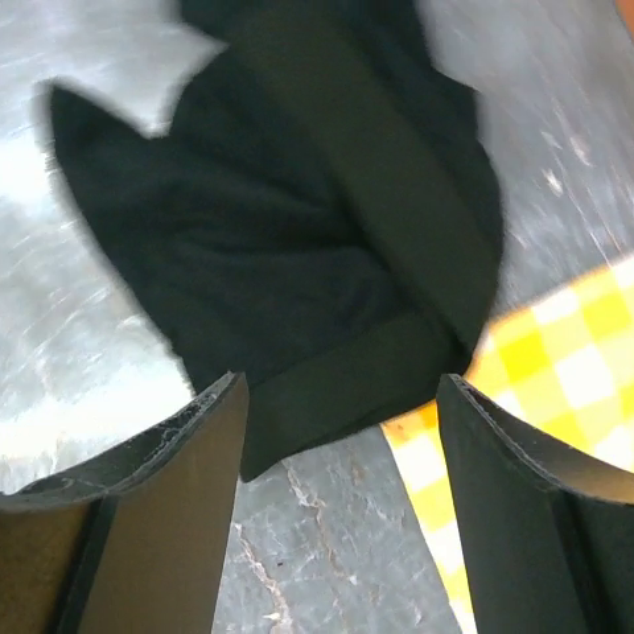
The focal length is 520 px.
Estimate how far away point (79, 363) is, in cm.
24.8
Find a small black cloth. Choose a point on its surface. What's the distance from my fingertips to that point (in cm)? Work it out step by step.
Where the fingertips would meet: at (342, 390), depth ≈ 14.9 cm
Small black cloth: at (305, 234), depth ≈ 24.6 cm
Ahead = object depth − fingertip depth = 24.6 − 14.9 = 9.7 cm
Right of the fingertips ≈ -1.9 cm
Down from the fingertips ≈ -6.1 cm
Straight-line distance = √(ahead² + right² + down²) = √(9.7² + (-1.9)² + (-6.1)²) = 11.6 cm
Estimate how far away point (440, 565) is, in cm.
28.0
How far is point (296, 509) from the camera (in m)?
0.27
